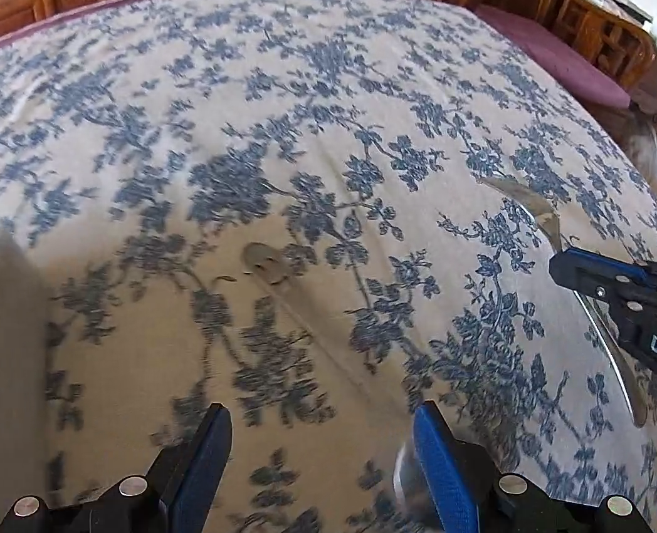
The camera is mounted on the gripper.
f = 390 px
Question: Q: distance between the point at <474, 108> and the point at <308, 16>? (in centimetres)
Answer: 23.9

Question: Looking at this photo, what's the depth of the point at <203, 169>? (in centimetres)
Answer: 21.6

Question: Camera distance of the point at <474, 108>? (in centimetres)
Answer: 30.8

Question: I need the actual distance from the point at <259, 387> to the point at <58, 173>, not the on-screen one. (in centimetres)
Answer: 20.1

